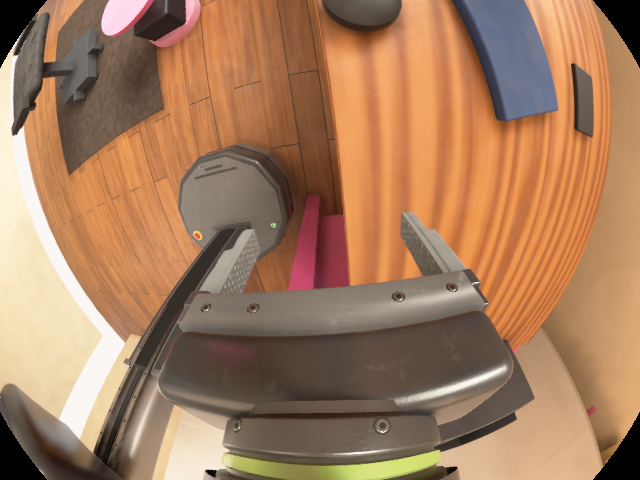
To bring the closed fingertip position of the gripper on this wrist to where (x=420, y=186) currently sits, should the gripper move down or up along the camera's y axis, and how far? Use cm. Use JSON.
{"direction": "up", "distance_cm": 6.4}

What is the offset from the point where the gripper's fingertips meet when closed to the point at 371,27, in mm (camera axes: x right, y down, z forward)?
(48, -217, -16)

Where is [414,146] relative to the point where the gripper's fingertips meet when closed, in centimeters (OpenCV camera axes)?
(11.0, -10.9, 7.2)

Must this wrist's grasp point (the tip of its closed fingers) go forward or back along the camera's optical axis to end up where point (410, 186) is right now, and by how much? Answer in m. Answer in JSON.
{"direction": "forward", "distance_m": 0.099}

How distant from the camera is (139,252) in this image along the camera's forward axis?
1284 millimetres

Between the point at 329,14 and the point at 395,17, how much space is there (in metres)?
0.07

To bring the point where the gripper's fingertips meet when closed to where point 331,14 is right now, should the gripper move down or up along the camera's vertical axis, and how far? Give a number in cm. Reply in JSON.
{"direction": "up", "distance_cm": 23.1}

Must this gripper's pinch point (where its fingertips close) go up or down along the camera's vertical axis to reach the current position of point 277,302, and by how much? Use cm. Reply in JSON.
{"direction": "down", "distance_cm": 2.8}

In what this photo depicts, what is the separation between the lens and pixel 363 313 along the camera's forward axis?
0.07 meters

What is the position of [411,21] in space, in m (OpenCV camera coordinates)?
(0.109, -0.260, 0.150)

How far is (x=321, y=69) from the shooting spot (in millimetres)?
752

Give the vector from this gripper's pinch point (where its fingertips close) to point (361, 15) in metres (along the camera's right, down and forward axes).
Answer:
(0.036, -0.221, -0.029)

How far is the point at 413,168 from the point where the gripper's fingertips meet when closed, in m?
0.17

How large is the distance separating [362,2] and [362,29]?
3.4 cm

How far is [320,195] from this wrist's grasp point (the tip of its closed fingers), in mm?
921

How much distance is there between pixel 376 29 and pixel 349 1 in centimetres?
4.4

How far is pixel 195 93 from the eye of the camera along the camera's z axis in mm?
782

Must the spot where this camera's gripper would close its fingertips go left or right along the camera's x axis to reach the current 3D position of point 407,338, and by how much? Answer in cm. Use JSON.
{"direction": "right", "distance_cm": 1.8}

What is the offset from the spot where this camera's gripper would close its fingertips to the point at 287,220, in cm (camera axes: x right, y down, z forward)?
(-13.4, -7.0, 68.8)

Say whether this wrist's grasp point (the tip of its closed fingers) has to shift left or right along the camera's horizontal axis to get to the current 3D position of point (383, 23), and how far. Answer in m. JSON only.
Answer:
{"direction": "right", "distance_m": 0.060}
